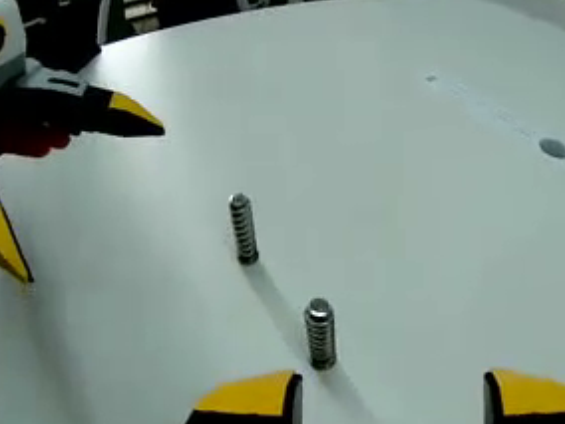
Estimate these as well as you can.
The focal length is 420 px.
| distance camera to the spot at <540, 148> | 406 mm. |
| the spot at <285, 369> distance from viewpoint | 248 mm. |
| the spot at <392, 130> to the spot at <152, 72> straight line | 386 mm. |
| est. distance the spot at <540, 148> to the spot at <221, 297> | 375 mm. |
